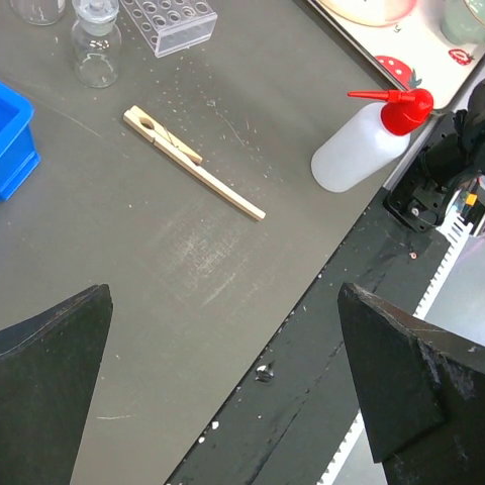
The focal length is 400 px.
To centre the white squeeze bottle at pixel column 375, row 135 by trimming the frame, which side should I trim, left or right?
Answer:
Left.
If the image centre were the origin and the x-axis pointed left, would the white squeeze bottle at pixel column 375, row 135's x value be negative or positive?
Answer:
Negative.
